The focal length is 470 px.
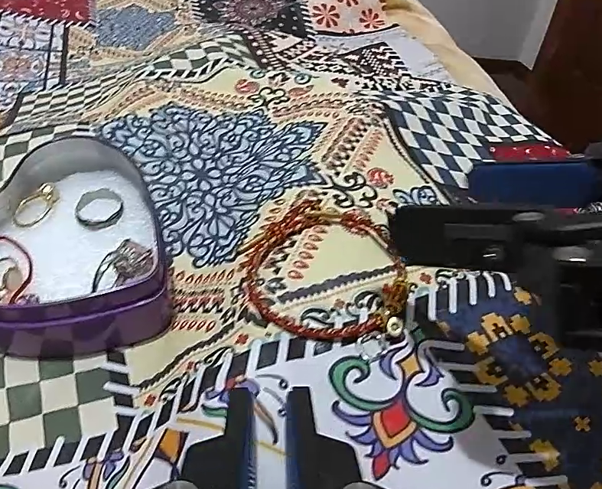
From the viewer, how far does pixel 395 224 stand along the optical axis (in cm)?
14.1

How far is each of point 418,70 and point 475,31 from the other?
62.53 inches

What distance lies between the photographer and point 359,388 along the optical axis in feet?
0.470

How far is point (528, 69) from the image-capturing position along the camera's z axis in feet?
6.561

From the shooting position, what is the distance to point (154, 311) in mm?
167

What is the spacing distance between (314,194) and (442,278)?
6.6 cm

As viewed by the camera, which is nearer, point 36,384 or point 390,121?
point 36,384

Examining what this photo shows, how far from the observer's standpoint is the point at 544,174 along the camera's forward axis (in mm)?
162

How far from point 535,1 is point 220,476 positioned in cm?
233.5

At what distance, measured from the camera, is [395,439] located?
0.130 m

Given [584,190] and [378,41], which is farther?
[378,41]

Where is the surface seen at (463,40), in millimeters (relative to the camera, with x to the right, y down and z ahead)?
(705, -891, 1821)

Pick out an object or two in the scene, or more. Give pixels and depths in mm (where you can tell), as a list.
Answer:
- heart-shaped purple tin (57, 327): 152 mm
- red braided bracelet (319, 273)
- patchwork bedspread (241, 159): 256 mm

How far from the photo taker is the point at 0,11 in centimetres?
41.5

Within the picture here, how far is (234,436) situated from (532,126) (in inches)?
14.55

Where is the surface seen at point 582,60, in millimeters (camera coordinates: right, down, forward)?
(1185, -796, 1615)

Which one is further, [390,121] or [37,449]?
[390,121]

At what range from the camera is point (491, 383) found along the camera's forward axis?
14.7 centimetres
